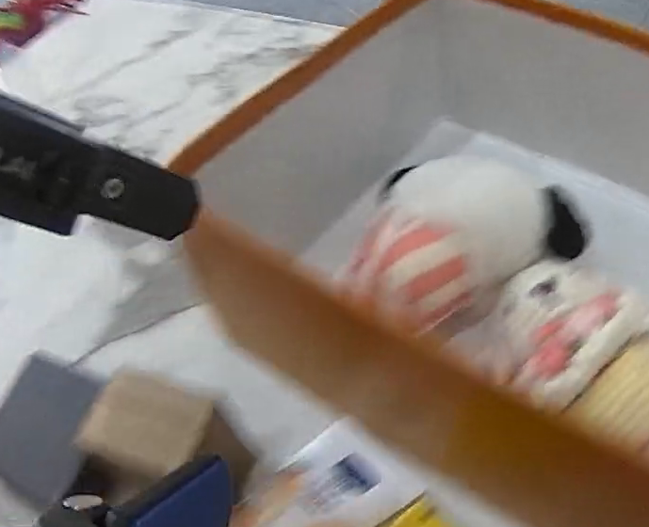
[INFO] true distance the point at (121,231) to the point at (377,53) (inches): 8
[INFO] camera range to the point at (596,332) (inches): 11
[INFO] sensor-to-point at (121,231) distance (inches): 19
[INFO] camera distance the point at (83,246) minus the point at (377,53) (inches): 3
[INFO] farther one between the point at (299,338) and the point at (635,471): point at (299,338)
